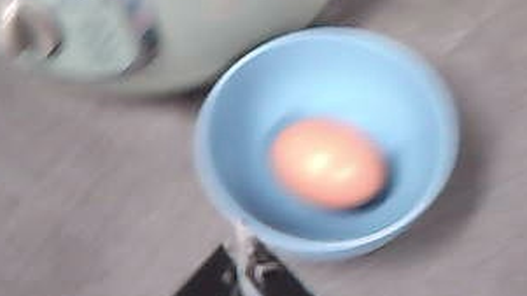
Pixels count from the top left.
Question: The egg less wide than 6in?
Answer: yes

Question: Looking at this photo, what's the depth of the egg in inches?
Answer: 15.4in from the camera.

